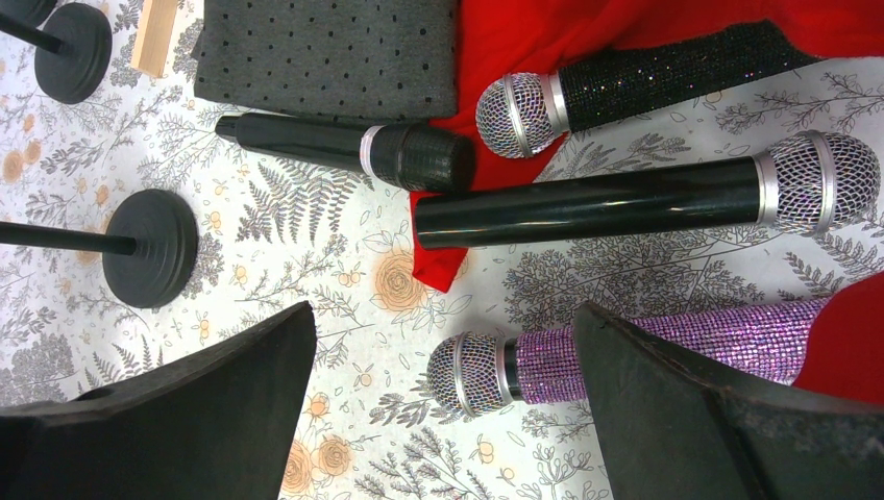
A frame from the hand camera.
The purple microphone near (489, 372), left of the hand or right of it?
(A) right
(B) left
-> (A)
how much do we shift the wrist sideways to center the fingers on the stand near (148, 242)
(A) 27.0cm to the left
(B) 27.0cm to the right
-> (A)
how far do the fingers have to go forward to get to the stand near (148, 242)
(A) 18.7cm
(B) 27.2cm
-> (A)
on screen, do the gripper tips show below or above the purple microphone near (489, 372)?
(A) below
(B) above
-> (B)
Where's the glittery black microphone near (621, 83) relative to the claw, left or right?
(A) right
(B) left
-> (A)
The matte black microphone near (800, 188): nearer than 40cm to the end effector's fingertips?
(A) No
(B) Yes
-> (B)
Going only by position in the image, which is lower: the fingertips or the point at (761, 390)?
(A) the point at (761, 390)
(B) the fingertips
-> (A)
